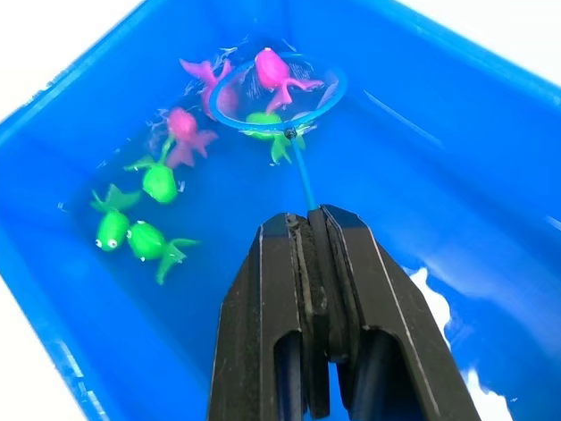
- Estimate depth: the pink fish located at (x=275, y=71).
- 18.7 cm
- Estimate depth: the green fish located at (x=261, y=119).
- 19.0 cm
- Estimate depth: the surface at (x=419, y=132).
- 18.9 cm
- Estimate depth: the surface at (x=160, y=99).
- 20.7 cm
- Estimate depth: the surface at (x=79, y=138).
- 18.8 cm
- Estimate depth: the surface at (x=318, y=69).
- 19.5 cm
